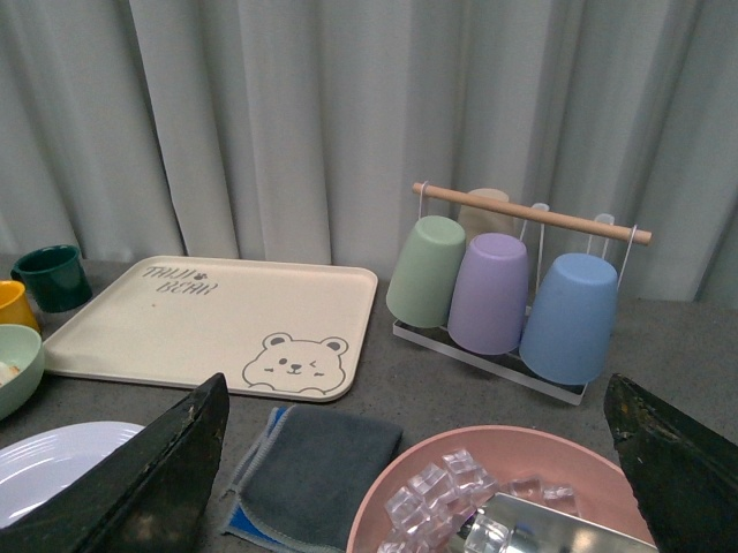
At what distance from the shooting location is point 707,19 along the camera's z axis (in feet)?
1.719

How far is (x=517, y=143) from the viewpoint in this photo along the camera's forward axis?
1.890ft

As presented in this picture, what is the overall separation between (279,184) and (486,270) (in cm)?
33.1

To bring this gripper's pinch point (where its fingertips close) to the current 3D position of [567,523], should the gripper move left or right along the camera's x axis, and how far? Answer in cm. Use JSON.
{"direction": "right", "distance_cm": 11.3}

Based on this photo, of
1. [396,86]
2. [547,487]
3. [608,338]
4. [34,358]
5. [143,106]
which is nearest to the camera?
[547,487]

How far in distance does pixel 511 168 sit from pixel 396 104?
17.1 cm

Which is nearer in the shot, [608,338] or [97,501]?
[97,501]

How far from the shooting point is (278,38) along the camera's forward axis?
524mm

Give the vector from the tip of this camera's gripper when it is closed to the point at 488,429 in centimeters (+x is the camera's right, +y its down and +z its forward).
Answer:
(7.6, 8.1, 22.3)

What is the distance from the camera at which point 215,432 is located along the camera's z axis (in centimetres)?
9.2

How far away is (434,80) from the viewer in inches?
21.63

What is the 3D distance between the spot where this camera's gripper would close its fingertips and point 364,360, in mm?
450

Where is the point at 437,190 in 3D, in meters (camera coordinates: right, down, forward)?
(0.079, -0.106, 0.532)

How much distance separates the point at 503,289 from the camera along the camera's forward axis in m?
0.428

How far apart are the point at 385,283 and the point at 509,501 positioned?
0.437 metres

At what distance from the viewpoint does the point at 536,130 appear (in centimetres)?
56.5

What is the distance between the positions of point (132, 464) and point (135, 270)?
2.393 ft

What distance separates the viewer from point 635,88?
0.526 meters

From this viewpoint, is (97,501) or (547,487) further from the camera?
(547,487)

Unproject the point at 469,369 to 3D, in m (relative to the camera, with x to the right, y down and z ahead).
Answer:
(0.116, 0.100, 0.529)

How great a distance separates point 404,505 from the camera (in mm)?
291

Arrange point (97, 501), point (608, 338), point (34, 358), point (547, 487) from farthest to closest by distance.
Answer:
point (34, 358), point (608, 338), point (547, 487), point (97, 501)

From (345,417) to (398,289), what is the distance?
148 millimetres

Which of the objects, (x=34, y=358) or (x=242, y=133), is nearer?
(x=34, y=358)

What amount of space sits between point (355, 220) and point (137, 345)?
1.091 feet

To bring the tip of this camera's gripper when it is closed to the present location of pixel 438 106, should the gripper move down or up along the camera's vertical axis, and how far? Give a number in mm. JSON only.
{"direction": "up", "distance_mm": 241}

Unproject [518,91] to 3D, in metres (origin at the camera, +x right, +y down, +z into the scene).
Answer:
(0.178, -0.228, 0.546)
